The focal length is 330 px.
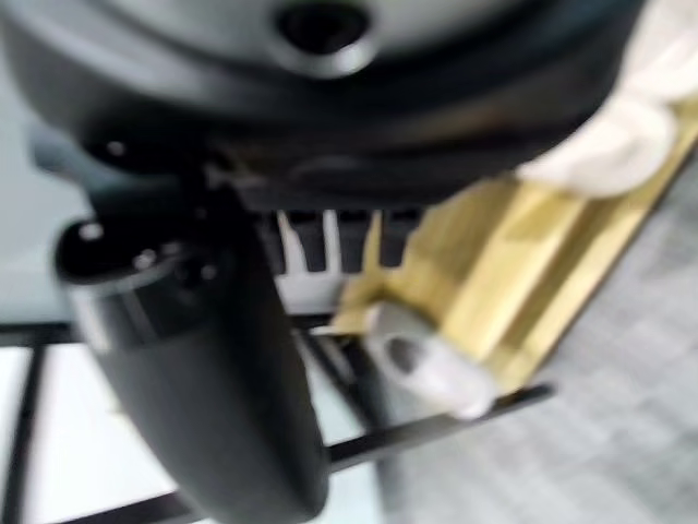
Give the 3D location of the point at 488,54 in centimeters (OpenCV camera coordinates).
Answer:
(1.7, -2.6, 3.9)

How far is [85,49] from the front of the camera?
0.116ft

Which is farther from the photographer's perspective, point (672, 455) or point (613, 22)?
point (672, 455)

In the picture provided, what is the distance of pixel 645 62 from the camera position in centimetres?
28.8

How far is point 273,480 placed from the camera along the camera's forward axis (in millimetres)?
61

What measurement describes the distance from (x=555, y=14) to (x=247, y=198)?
0.059m

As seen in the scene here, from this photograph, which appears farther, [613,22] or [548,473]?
[548,473]

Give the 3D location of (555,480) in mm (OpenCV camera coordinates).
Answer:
(395, 394, 606)

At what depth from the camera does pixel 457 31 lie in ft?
0.123

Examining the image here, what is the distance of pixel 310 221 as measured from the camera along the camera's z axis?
125 millimetres

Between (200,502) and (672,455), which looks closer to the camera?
(200,502)

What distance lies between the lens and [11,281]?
0.364 m

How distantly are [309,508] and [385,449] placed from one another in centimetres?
35.6

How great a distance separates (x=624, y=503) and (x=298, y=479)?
2.390 feet

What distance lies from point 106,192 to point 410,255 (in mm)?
571

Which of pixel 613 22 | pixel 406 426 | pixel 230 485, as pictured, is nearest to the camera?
pixel 613 22

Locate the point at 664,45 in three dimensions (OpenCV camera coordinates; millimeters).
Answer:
(282, -201, 275)

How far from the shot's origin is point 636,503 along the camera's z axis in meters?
0.502

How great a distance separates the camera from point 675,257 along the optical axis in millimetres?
480

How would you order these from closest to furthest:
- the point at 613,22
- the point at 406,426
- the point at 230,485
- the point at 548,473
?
the point at 613,22 < the point at 230,485 < the point at 406,426 < the point at 548,473

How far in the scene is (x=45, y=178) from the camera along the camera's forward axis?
0.327 m

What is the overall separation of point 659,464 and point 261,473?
0.698m
